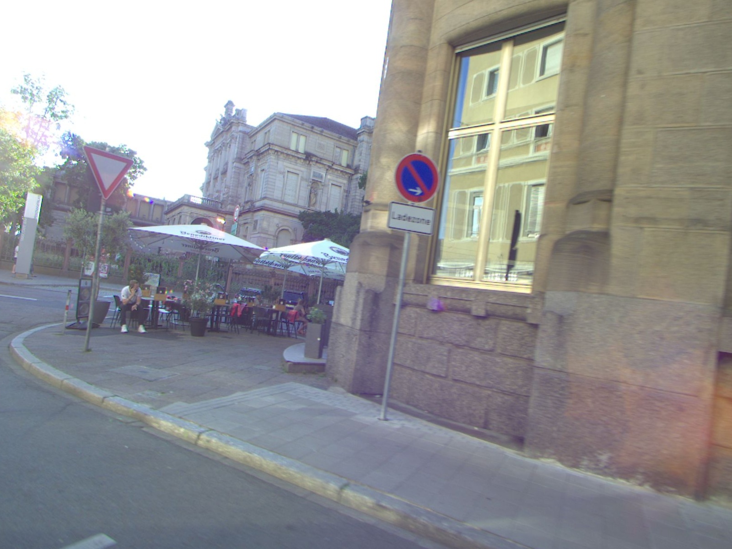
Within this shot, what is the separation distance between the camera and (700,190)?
455cm

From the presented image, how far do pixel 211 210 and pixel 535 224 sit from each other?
37.9m

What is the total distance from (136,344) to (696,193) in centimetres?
909

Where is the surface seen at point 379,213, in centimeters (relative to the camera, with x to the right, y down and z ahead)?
(21, -93, 717)

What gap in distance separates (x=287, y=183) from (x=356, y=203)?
6.87 m

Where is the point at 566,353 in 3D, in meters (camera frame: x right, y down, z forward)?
(2.14, 0.82, 4.89)

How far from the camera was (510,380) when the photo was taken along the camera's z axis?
5.61 m

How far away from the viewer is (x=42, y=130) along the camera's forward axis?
150 ft

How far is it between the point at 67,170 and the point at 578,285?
2860 inches

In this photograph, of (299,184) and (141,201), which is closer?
(299,184)

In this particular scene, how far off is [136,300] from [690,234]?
10818 mm

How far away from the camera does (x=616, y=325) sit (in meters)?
4.72

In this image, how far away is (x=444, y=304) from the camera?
20.1ft

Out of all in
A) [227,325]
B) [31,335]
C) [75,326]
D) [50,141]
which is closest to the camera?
[31,335]

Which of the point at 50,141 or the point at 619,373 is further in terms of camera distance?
the point at 50,141

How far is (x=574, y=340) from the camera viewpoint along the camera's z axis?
4.87 m

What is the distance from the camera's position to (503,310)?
18.7ft

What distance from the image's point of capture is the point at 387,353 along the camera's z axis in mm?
6920

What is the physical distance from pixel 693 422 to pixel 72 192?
81.8m

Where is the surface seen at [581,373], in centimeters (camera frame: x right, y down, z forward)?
(225, 99, 479)

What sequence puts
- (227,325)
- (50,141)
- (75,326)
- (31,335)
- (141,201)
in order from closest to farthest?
1. (31,335)
2. (75,326)
3. (227,325)
4. (50,141)
5. (141,201)

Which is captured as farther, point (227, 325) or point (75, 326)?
point (227, 325)

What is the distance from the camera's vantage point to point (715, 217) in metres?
4.47
